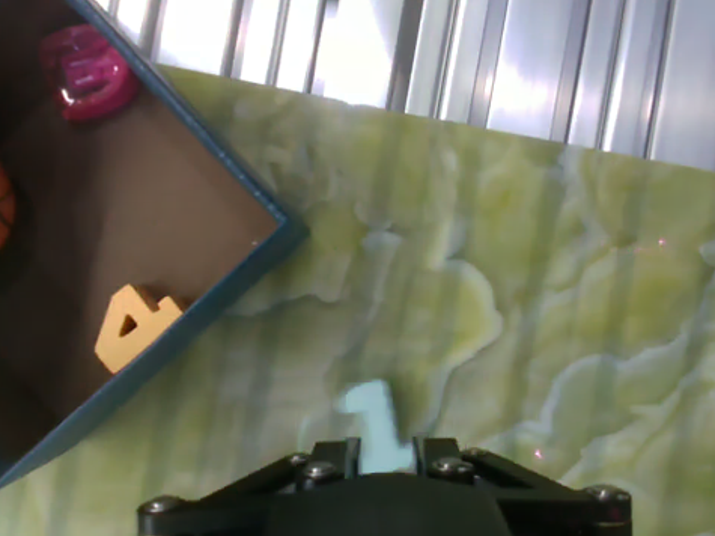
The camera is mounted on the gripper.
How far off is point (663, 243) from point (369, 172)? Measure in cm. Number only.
14.3
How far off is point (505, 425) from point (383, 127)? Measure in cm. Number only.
15.1
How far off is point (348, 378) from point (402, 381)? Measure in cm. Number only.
2.5
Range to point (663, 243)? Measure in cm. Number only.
31.4
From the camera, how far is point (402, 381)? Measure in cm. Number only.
31.8
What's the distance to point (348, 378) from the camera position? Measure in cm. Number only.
31.9
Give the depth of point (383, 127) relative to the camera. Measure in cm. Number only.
32.0
